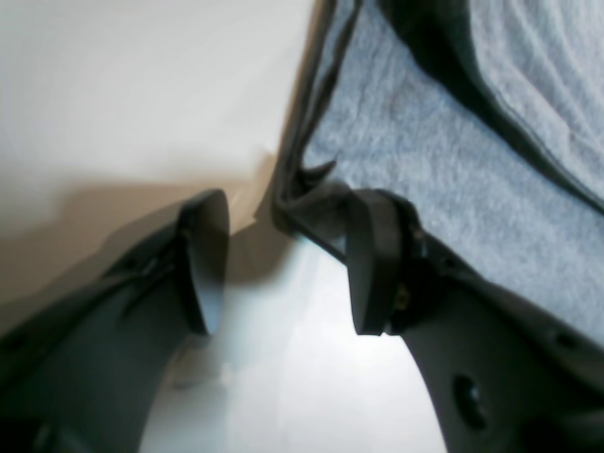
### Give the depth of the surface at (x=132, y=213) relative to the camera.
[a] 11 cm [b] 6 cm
[a] 11 cm

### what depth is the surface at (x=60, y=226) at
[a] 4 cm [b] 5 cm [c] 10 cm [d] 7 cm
[c] 10 cm

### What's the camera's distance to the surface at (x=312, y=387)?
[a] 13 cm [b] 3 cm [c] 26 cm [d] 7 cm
[a] 13 cm

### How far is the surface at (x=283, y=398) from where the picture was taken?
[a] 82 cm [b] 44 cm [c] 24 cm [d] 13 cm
[d] 13 cm

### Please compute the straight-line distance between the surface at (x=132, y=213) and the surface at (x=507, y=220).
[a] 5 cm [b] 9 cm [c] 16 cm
[c] 16 cm

